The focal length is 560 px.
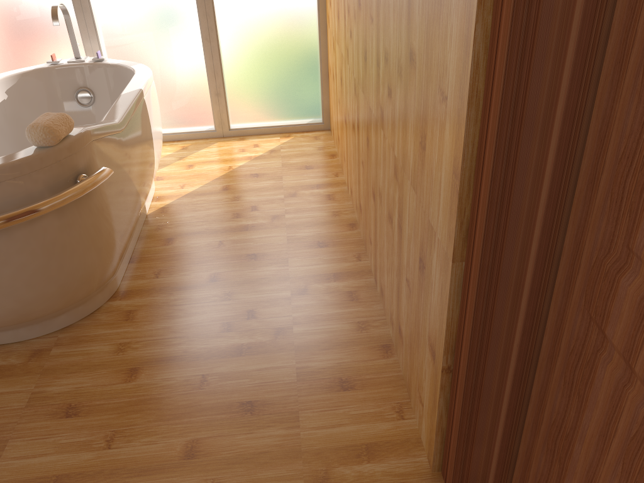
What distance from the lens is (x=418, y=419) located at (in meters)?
1.57

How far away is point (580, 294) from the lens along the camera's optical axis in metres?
0.92

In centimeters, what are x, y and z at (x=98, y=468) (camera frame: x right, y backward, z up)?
(-60, -151, -61)

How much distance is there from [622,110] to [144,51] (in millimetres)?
3119

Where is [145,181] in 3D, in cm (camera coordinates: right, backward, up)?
(-78, -248, 27)

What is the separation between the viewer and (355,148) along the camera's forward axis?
8.04ft

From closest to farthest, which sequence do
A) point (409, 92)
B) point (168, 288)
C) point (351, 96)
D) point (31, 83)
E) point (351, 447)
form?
point (409, 92) < point (351, 447) < point (168, 288) < point (351, 96) < point (31, 83)

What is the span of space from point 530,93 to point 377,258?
4.11 feet

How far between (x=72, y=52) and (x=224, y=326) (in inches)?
88.3

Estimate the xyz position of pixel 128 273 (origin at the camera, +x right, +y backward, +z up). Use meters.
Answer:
(-0.80, -2.31, -0.13)

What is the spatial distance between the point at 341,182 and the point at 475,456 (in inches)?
73.1

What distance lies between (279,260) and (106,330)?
0.73 meters

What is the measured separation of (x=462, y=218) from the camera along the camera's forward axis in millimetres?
1059

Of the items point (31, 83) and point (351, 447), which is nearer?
point (351, 447)

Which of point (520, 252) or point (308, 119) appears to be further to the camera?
point (308, 119)

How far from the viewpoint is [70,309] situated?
78.9 inches

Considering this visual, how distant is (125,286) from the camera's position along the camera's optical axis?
2228 mm

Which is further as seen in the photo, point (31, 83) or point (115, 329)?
point (31, 83)

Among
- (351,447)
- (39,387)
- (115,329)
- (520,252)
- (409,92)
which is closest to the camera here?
(520,252)

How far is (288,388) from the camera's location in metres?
1.73

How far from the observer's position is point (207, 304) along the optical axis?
2109 millimetres

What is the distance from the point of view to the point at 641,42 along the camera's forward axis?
72 centimetres

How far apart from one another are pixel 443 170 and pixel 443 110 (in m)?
0.12
